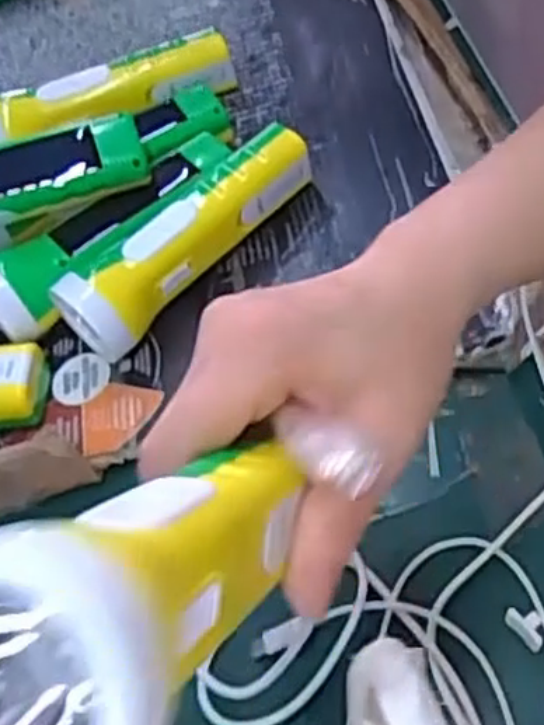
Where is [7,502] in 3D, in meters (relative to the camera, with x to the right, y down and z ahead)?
(-0.132, 0.069, 0.499)

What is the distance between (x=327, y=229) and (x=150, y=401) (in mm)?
146

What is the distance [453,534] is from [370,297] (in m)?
0.178

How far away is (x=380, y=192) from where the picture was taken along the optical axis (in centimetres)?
55.0

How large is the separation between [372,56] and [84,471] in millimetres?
336

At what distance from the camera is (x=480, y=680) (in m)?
0.402

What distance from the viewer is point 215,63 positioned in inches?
23.55

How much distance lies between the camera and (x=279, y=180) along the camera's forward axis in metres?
0.535

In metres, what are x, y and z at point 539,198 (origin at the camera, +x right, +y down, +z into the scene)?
(0.109, -0.067, 0.353)

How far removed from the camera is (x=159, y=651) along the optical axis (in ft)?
0.543

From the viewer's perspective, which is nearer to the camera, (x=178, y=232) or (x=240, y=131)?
(x=178, y=232)

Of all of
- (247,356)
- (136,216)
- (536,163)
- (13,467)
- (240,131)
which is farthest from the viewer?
(240,131)

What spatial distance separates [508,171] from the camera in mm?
355

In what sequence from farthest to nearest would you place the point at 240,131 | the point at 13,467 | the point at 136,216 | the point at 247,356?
the point at 240,131 → the point at 136,216 → the point at 13,467 → the point at 247,356

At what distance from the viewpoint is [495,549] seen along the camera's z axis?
1.415 ft

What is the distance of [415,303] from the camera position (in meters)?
0.319

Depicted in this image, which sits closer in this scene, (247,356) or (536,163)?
(247,356)

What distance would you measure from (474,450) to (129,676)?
0.324 meters

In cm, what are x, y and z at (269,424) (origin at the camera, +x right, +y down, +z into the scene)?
(0.0, 1.9, 29.8)

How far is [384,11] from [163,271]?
0.871 ft

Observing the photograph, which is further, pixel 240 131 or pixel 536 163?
pixel 240 131

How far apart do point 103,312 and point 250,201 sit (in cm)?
10.7

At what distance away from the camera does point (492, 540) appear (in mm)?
435
